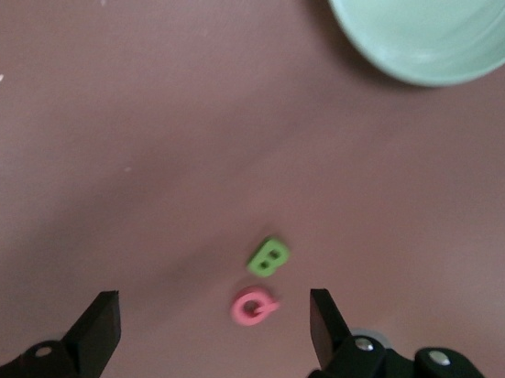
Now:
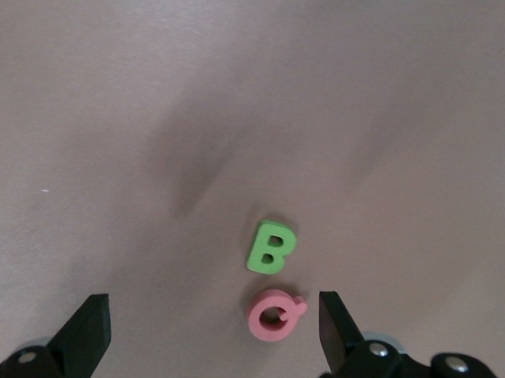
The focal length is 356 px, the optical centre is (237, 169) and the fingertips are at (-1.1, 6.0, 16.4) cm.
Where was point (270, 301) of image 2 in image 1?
[252, 296]
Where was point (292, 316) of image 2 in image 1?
[267, 309]
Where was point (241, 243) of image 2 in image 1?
[245, 251]
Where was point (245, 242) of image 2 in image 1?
[249, 251]
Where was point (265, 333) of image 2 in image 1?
[242, 319]
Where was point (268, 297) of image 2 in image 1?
[252, 293]
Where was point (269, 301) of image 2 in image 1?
[252, 296]
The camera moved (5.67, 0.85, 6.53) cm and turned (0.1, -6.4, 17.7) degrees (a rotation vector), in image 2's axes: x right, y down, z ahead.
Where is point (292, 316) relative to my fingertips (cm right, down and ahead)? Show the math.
Match in image 1: (267, 309)
Lens distortion: small
Corrected for the turn = (267, 309) rotated by (-0.1, 6.4, -17.7) degrees = (350, 291)
Shift in x = 350 - 292 = 58 px
Pixels from centre = 350 - 237 = 113 px
Depth = (focal length × move right - pixels from centre × move ahead) / shift = (356 × 5.67 - 113 × 6.53) / 58 = (2018.52 - 737.89) / 58 = 1280.63 / 58 = 22.1 cm
Right of the camera = (x - centre x) × depth / focal length = (292 - 237) × 22.1 / 356 = 3.4 cm
Down from the camera = (y - centre y) × depth / focal length = (316 - 169) × 22.1 / 356 = 9.1 cm
From the fingertips = (right, down, depth) - fingertips = (3.4, 9.1, 22.1) - (-1.1, 6.0, 16.4) = (4.5, 3.1, 5.7) cm
Would closing now pinch that exact spot? no
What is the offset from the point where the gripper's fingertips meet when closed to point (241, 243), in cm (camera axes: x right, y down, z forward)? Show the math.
Match in image 1: (245, 251)
Lens distortion: small
Corrected for the turn = (245, 251) rotated by (-0.1, 6.4, -17.7) degrees = (310, 240)
Shift in x = 310 - 241 = 69 px
Pixels from centre = 310 - 237 = 73 px
Depth = (focal length × move right - pixels from centre × move ahead) / shift = (356 × 5.67 - 73 × 6.53) / 69 = (2018.52 - 476.69) / 69 = 1541.83 / 69 = 22.3 cm
Right of the camera = (x - centre x) × depth / focal length = (241 - 237) × 22.3 / 356 = 0.3 cm
Down from the camera = (y - centre y) × depth / focal length = (243 - 169) × 22.3 / 356 = 4.6 cm
From the fingertips = (right, down, depth) - fingertips = (0.3, 4.6, 22.3) - (-1.1, 6.0, 16.4) = (1.4, -1.4, 5.9) cm
Would closing now pinch that exact spot? no
